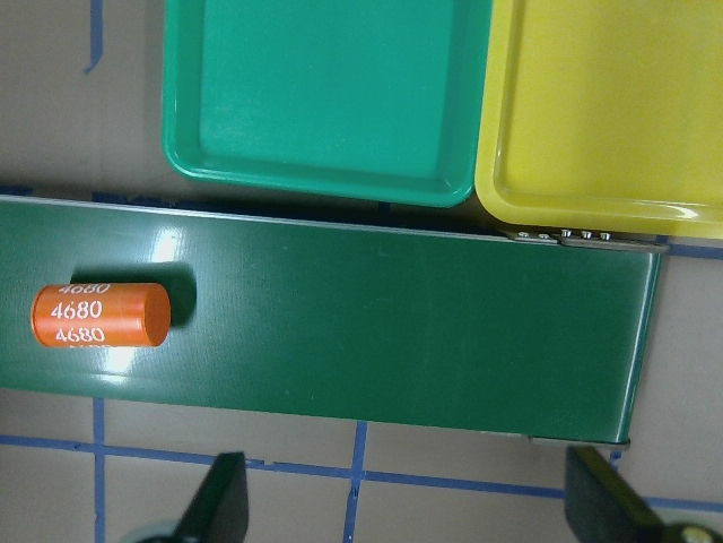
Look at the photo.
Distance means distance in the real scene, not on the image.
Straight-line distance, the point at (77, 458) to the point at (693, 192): 60.3 cm.
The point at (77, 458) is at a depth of 50.1 cm.
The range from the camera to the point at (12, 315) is 40.0 cm.
